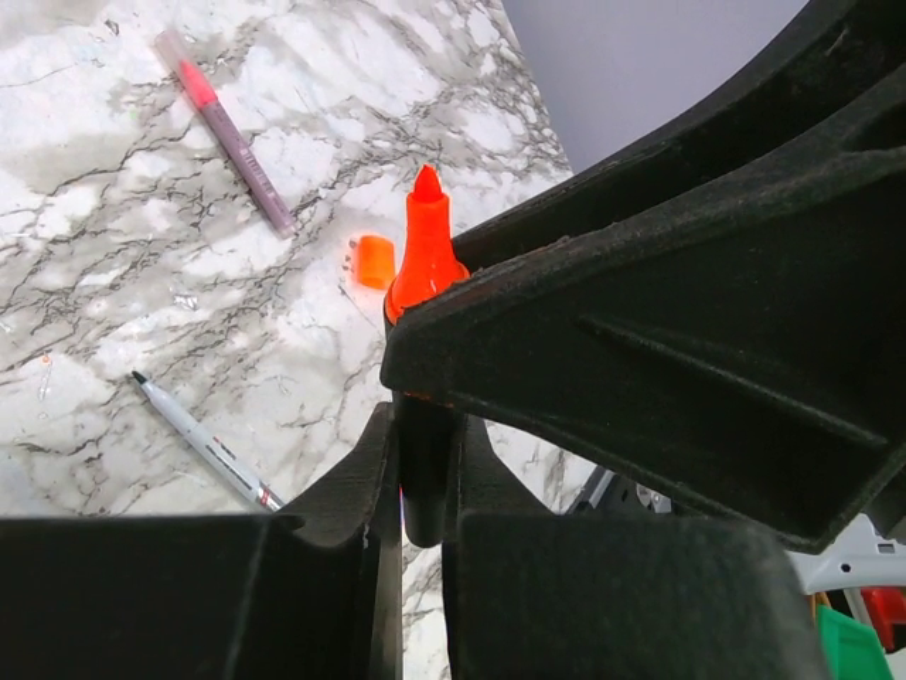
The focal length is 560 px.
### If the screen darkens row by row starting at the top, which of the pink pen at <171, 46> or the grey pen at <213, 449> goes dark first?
The pink pen.

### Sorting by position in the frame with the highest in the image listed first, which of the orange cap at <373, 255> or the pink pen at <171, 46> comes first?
The pink pen.

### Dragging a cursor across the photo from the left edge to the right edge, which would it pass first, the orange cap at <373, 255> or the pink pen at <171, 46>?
The pink pen.

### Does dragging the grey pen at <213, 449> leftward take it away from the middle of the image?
Yes.

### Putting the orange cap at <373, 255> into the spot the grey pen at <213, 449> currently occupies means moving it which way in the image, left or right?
Left.

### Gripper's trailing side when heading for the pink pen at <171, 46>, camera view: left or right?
Right.

